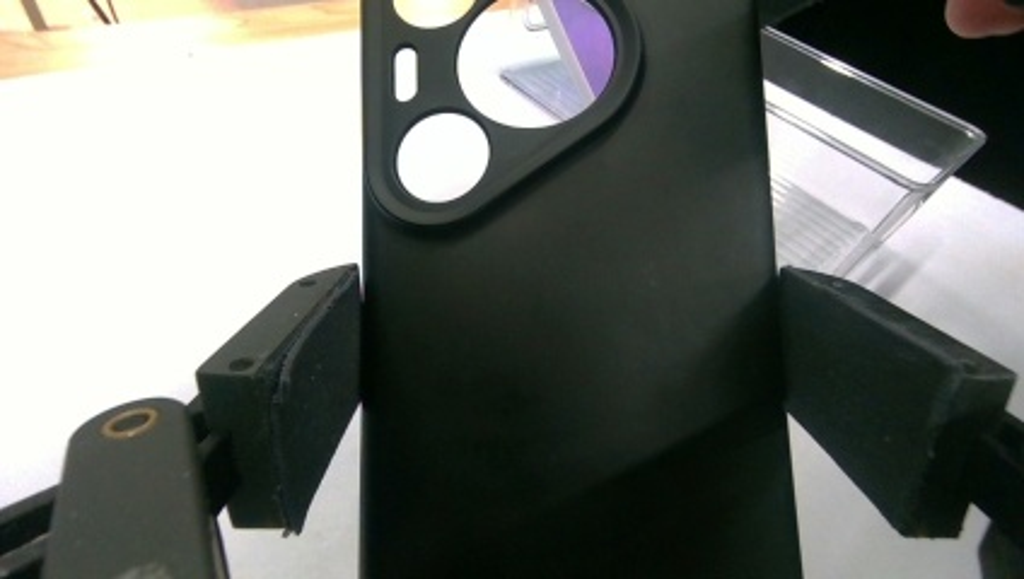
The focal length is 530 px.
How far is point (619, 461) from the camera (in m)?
0.091
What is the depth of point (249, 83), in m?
0.306
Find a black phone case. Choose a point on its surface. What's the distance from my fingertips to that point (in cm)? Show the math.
Where the fingertips would meet: at (558, 299), depth ≈ 11.2 cm
Black phone case: at (578, 445), depth ≈ 9.2 cm
Forward = object depth - fingertip depth = 9.2 - 11.2 = -2.0 cm
Right of the fingertips ≈ 0.2 cm
Down from the fingertips ≈ 2.5 cm
Distance = √(forward² + right² + down²) = √((-2.0)² + 0.2² + 2.5²) = 3.2 cm
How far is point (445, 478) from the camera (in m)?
0.093
